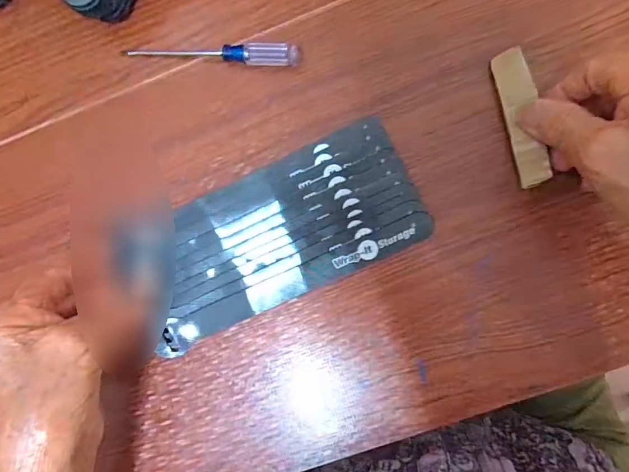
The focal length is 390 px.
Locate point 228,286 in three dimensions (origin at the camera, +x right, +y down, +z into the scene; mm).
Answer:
(-58, 34, 264)

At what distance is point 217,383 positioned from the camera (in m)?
0.266

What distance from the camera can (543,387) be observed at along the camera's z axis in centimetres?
25.3

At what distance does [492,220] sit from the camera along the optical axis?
25.7 centimetres

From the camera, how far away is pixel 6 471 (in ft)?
0.589

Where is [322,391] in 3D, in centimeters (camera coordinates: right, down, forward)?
(0.5, 10.3, 26.2)

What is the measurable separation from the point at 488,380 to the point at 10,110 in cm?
36.8

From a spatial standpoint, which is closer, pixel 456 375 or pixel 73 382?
pixel 73 382

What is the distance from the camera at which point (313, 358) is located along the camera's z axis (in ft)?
0.866

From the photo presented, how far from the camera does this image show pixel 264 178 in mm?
266

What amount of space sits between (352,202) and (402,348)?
3.97 inches

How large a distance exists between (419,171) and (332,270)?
88mm

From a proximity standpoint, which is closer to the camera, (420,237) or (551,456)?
(420,237)

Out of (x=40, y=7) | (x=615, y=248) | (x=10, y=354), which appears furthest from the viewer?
(x=40, y=7)

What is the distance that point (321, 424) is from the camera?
260 mm

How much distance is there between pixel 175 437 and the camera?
264 mm

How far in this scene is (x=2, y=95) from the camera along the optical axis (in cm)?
26.7

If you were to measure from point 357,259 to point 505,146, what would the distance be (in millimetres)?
120

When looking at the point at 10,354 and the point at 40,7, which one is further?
the point at 40,7

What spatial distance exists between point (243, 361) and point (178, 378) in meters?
0.047

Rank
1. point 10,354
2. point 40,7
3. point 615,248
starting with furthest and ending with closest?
point 40,7, point 615,248, point 10,354

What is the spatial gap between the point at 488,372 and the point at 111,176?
29.0 cm

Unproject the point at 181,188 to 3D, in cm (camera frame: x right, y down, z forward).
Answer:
(-9.6, -3.4, 28.1)
